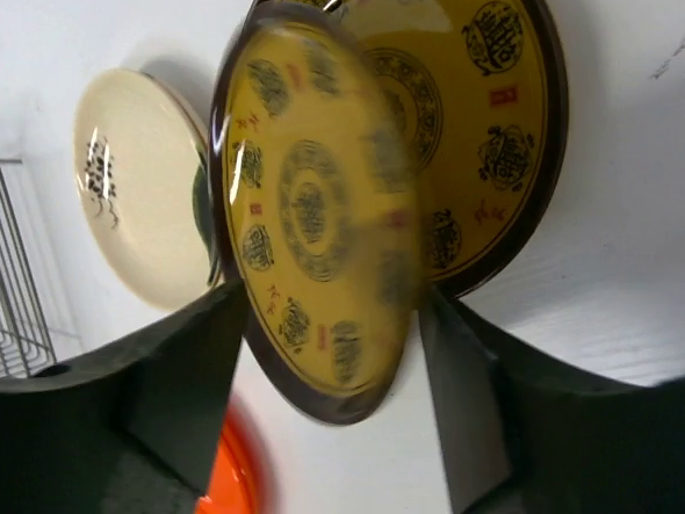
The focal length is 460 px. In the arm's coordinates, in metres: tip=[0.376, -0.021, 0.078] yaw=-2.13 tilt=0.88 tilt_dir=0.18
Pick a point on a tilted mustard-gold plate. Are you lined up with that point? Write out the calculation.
Tilted mustard-gold plate: pixel (316, 218)
Going straight down, the gripper lands at: (348, 283)
Error right in the picture ≈ -0.017 m
Error up in the picture ≈ 0.020 m
Picture right, in the arm's axes = (cos(yaw), sin(yaw)) = (cos(-2.13), sin(-2.13)) = (-0.531, -0.848)
Picture up, in the arm's axes = (-sin(yaw), cos(yaw)) = (0.848, -0.531)
Move = error right · picture right + error up · picture up = -0.017 · (-0.531, -0.848) + 0.020 · (0.848, -0.531) = (0.026, 0.004) m
Target = tip + move = (0.376, -0.021) + (0.026, 0.004) = (0.402, -0.017) m
Distance to move = √(0.026² + 0.004²) = 0.026 m
Lined up (within 0.02 m)? 0.026 ≥ 0.02, so no
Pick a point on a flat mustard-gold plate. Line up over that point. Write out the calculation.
Flat mustard-gold plate: pixel (490, 96)
Going straight down, the gripper lands at: (348, 283)
Error right in the picture ≈ 0.027 m
Error up in the picture ≈ 0.062 m
Picture right, in the arm's axes = (cos(yaw), sin(yaw)) = (cos(-2.13), sin(-2.13)) = (-0.531, -0.848)
Picture up, in the arm's axes = (-sin(yaw), cos(yaw)) = (0.848, -0.531)
Move = error right · picture right + error up · picture up = 0.027 · (-0.531, -0.848) + 0.062 · (0.848, -0.531) = (0.038, -0.056) m
Target = tip + move = (0.376, -0.021) + (0.038, -0.056) = (0.414, -0.077) m
Distance to move = √(0.038² + (-0.056)²) = 0.068 m
Already lined up (within 0.02 m)? 0.068 ≥ 0.02, so no
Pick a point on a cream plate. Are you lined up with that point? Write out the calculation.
Cream plate: pixel (130, 189)
Going straight down, the gripper lands at: (348, 283)
Error right in the picture ≈ -0.226 m
Error up in the picture ≈ 0.003 m
Picture right, in the arm's axes = (cos(yaw), sin(yaw)) = (cos(-2.13), sin(-2.13)) = (-0.531, -0.848)
Picture up, in the arm's axes = (-sin(yaw), cos(yaw)) = (0.848, -0.531)
Move = error right · picture right + error up · picture up = -0.226 · (-0.531, -0.848) + 0.003 · (0.848, -0.531) = (0.123, 0.190) m
Target = tip + move = (0.376, -0.021) + (0.123, 0.190) = (0.499, 0.169) m
Distance to move = √(0.123² + 0.190²) = 0.226 m
Lined up (within 0.02 m)? 0.226 ≥ 0.02, so no
